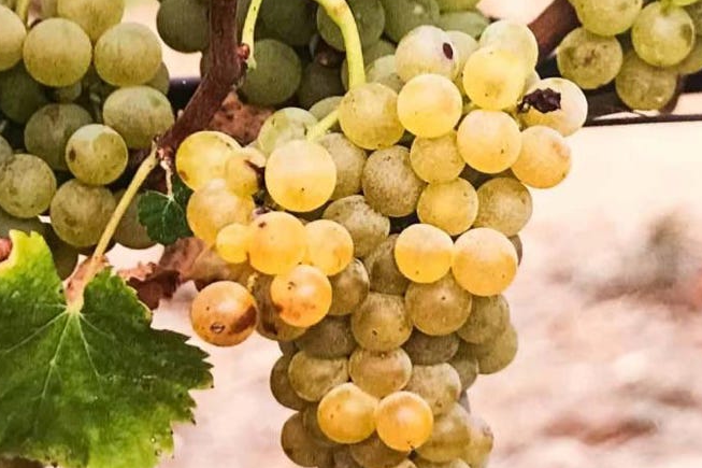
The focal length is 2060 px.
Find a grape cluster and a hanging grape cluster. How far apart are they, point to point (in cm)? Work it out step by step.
Grape cluster: at (309, 30), depth ≈ 48.4 cm
Hanging grape cluster: at (389, 267), depth ≈ 43.6 cm
Gap across the image ≈ 5.6 cm
Depth gap = 48.4 - 43.6 = 4.8 cm
Straight-line distance = sqrt(gap across the image^2 + depth gap^2) = sqrt(5.6^2 + 4.8^2) = 7.4 cm
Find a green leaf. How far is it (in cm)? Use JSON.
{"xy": [55, 371], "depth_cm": 44.1}
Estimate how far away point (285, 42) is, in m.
0.485
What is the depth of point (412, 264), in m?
0.429
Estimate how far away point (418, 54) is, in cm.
43.5
